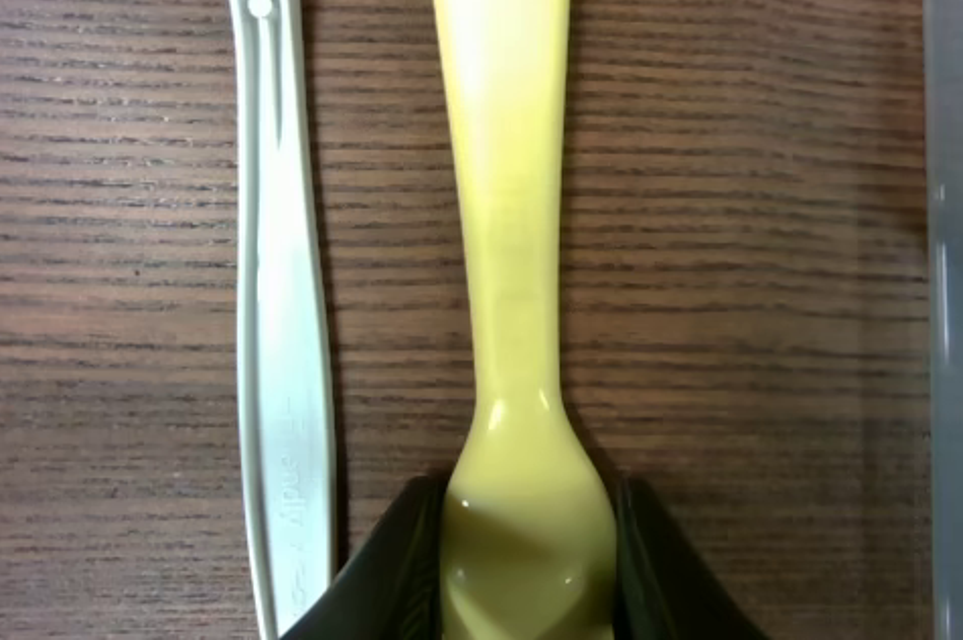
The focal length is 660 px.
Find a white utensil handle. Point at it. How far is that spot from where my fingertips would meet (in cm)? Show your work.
Where the fingertips would meet: pixel (528, 509), depth ≈ 9.5 cm
White utensil handle: pixel (282, 367), depth ≈ 9.5 cm
Forward = object depth - fingertip depth = 9.5 - 9.5 = 0.0 cm
Right of the fingertips ≈ -3.6 cm
Down from the fingertips ≈ -2.1 cm
Total distance = √(forward² + right² + down²) = √(0.0² + (-3.6)² + (-2.1)²) = 4.2 cm
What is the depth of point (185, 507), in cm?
9.8
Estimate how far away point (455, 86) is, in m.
0.089
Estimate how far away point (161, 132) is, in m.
0.095
